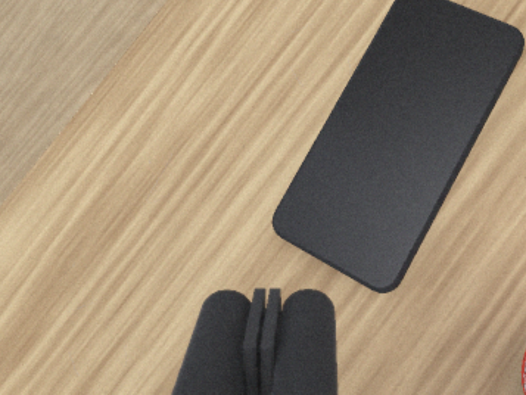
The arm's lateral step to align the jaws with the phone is 2 in to the right.
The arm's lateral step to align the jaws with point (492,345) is 3 in to the right.
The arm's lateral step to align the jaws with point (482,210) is 3 in to the right.
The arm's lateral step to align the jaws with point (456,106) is 3 in to the right.
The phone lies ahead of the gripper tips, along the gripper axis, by 8 in.
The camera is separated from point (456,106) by 13 in.
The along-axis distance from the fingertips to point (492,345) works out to 6 in.
